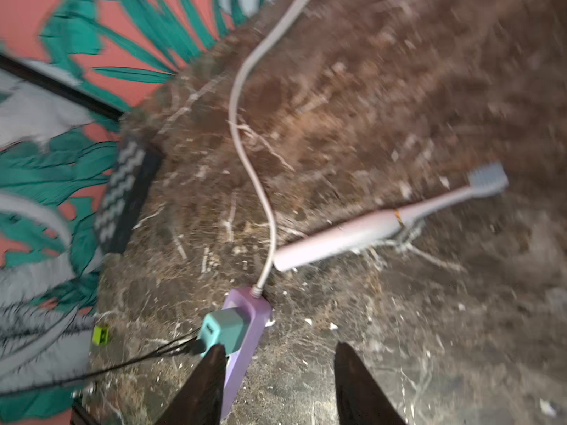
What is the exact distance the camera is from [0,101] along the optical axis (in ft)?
1.70

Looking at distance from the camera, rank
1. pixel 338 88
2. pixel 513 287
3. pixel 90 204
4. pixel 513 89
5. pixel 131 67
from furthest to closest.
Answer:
pixel 90 204, pixel 131 67, pixel 338 88, pixel 513 89, pixel 513 287

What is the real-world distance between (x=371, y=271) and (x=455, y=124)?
14.2 cm

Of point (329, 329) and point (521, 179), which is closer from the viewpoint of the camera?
point (521, 179)

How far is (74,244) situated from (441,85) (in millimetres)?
798

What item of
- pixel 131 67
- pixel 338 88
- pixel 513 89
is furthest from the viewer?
pixel 131 67

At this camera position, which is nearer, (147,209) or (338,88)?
(338,88)

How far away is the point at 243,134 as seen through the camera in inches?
14.52

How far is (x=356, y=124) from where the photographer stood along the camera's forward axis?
26.7 centimetres

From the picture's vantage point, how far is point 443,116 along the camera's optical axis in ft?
0.72

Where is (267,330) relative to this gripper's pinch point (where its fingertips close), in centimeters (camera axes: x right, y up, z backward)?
(-1.7, -8.1, -19.2)

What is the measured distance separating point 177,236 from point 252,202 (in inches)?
7.08

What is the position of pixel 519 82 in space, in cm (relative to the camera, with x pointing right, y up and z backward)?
(18.6, 9.5, -19.5)

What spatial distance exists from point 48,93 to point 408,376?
2.940 ft

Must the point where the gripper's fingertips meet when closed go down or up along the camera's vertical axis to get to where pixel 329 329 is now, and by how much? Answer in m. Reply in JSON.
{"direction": "down", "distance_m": 0.060}

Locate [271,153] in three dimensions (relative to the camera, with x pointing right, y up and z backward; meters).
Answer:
(-0.017, 0.076, -0.330)

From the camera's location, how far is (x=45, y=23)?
0.46m

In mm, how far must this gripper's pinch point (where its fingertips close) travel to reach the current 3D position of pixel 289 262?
168

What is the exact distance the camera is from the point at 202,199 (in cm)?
40.1

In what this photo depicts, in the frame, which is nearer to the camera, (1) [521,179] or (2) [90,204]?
(1) [521,179]

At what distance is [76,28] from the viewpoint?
468 mm

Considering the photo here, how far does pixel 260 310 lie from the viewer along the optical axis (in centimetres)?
27.3

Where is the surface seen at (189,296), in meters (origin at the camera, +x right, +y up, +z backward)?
(-0.152, -0.127, -0.379)

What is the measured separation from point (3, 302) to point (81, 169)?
12.70 inches

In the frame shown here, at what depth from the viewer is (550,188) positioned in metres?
0.17

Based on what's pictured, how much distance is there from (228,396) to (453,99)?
37.8 centimetres

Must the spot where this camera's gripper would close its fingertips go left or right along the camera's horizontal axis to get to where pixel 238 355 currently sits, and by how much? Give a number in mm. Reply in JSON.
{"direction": "left", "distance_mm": 50}
